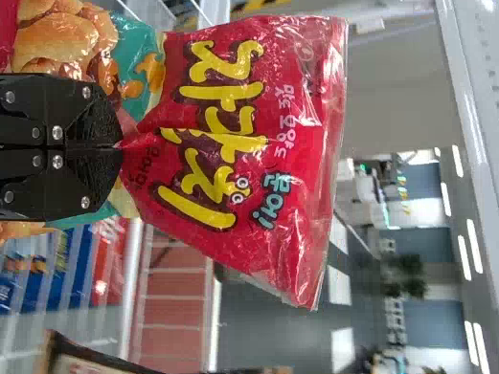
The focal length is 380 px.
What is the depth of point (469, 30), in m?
0.358
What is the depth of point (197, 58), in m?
0.217
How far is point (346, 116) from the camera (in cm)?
182.6
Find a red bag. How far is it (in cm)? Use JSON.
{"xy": [229, 168], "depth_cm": 18.3}
